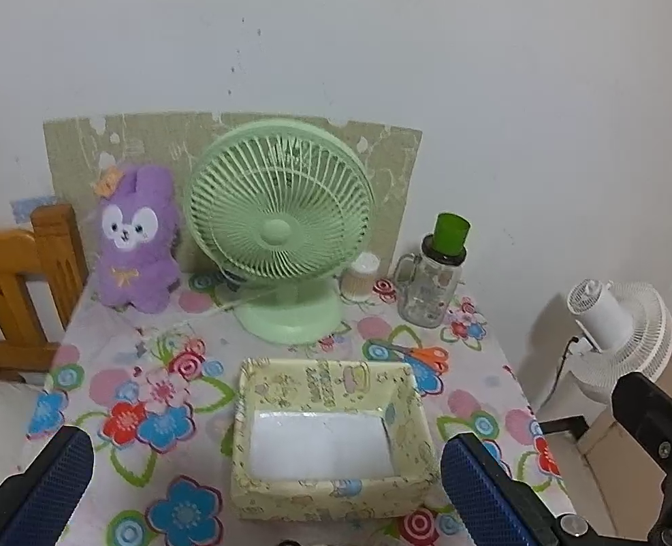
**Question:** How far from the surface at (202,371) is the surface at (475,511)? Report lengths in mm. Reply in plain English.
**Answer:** I get 508 mm.

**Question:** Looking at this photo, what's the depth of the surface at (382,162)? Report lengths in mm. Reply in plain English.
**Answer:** It's roughly 670 mm from the lens.

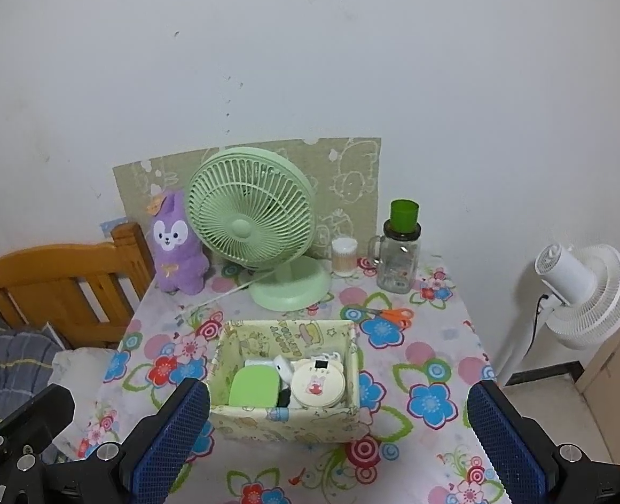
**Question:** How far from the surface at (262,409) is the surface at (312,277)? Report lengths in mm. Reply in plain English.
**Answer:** I get 367 mm.

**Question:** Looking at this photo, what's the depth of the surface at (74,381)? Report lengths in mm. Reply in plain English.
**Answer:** It's roughly 567 mm from the lens.

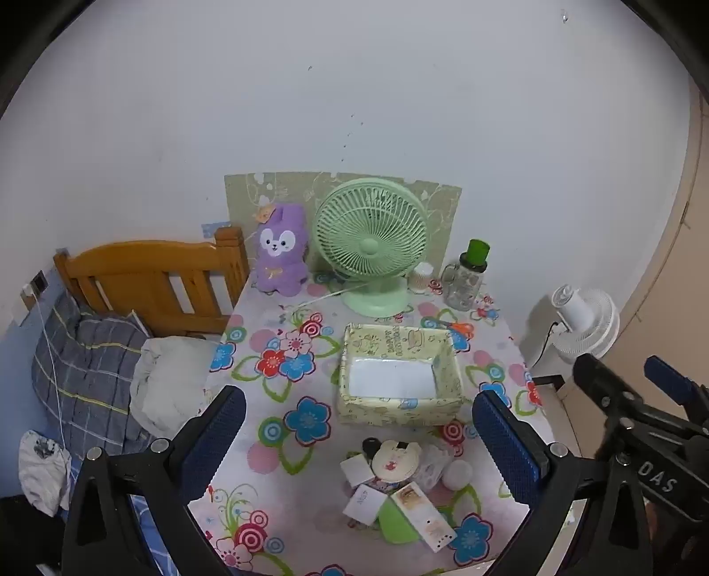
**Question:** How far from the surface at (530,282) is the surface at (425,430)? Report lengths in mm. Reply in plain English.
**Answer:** I get 688 mm.

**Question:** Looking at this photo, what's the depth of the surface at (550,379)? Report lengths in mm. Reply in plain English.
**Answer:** It's roughly 1319 mm from the lens.

